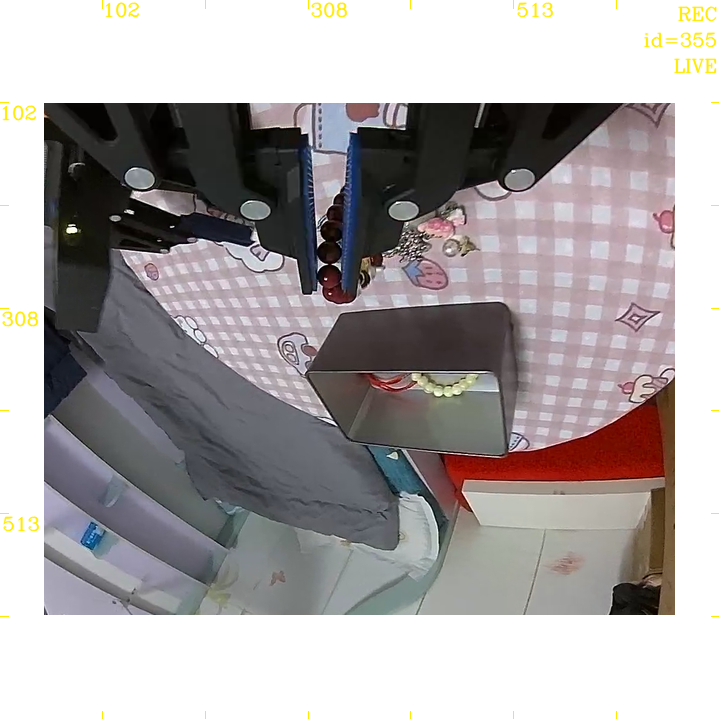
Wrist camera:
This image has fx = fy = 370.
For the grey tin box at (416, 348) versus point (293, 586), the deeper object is point (293, 586).
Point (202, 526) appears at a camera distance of 68 inches.
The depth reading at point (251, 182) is 3 inches.
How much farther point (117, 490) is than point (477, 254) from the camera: 42 inches.
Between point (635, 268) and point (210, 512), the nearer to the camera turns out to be point (635, 268).
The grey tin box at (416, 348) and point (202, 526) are 76 inches apart.
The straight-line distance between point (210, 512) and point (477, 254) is 79 inches.
